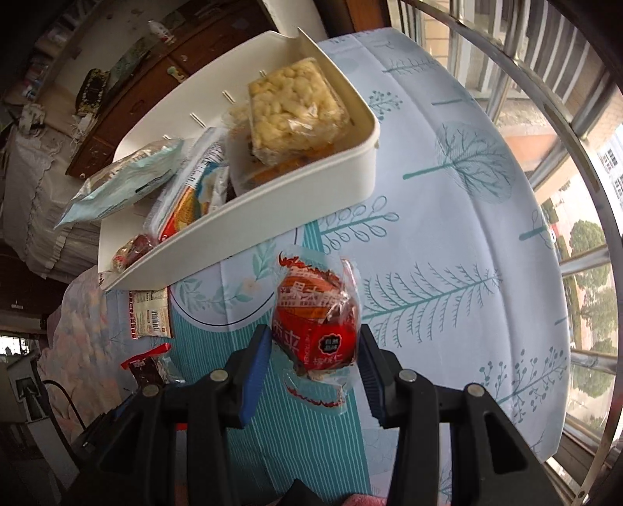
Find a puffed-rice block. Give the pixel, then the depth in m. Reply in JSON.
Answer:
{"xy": [295, 104], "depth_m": 0.133}

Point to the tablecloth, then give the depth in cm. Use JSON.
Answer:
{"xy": [447, 241], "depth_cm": 17.9}

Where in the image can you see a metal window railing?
(545, 97)

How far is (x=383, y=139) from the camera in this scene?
0.210m

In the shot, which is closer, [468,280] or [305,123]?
[305,123]

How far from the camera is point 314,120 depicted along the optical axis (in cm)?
13.0

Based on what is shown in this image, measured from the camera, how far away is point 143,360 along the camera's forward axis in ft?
0.684

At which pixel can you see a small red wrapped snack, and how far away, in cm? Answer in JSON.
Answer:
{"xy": [317, 318], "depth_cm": 10.1}

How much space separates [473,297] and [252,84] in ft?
0.845

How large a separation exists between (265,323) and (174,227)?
13.6 centimetres

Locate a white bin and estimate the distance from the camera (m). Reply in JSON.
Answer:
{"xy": [272, 202], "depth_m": 0.154}

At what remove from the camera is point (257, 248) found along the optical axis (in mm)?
233

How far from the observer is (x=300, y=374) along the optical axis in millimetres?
115

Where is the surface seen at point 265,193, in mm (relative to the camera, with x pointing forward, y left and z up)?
(139, 29, 45)

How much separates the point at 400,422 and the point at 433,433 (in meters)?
0.017

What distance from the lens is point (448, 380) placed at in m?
0.161

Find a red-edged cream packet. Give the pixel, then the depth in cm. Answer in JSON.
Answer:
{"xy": [150, 313], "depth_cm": 25.6}

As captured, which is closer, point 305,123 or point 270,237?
point 305,123

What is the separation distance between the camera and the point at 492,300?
15.9 centimetres

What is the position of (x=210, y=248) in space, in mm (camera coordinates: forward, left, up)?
(198, 91, 17)

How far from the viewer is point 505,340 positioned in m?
0.149

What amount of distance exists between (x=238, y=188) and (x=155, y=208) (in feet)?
0.382
